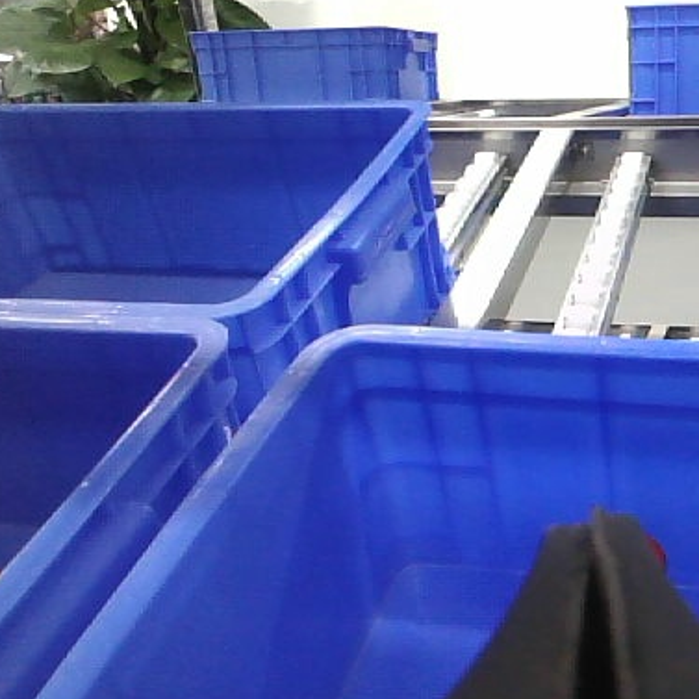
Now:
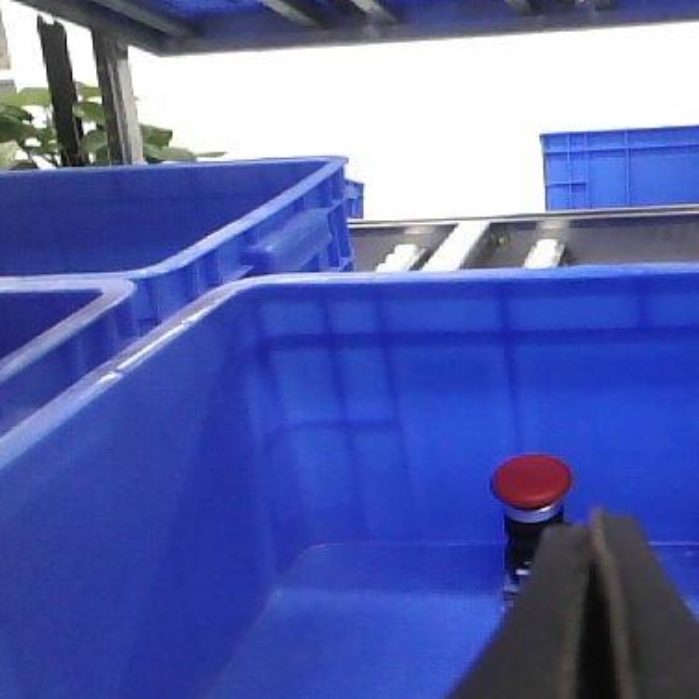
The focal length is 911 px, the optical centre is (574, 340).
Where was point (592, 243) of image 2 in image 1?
[681, 156]
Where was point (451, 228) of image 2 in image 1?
[533, 137]
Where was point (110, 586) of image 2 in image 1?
[226, 697]
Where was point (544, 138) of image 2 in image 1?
[630, 10]
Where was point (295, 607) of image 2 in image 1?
[393, 642]
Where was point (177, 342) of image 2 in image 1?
[275, 436]
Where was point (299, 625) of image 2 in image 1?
[398, 664]
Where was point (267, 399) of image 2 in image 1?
[362, 447]
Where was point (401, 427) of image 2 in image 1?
[494, 475]
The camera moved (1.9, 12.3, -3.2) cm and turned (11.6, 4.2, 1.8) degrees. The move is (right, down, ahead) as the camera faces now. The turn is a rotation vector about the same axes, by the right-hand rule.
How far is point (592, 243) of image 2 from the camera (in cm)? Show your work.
Same point in image 1: (681, 156)
Lens distortion: small
Corrected for the turn = (681, 156) rotated by (-11.6, -4.2, -1.8) degrees = (609, 341)
Parallax in y = 341 - 243 = 98 px
Pixels from centre = 341 - 340 = 1 px
Depth = (focal length × move down - pixels from centre × move ahead) / parallax = (911 × 12.3 - 1 × (-3.2)) / 98 = (11205.3 - (-3.2)) / 98 = 11208.5 / 98 = 114.4 cm
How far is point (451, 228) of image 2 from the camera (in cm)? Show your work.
Same point in image 1: (533, 137)
Lens distortion: small
Corrected for the turn = (533, 137) rotated by (-11.6, -4.2, -1.8) degrees = (464, 326)
Parallax in y = 326 - 228 = 98 px
Pixels from centre = 326 - 340 = -14 px
Depth = (focal length × move down - pixels from centre × move ahead) / parallax = (911 × 12.3 - (-14) × (-3.2)) / 98 = (11205.3 - 44.8) / 98 = 11160.5 / 98 = 113.9 cm
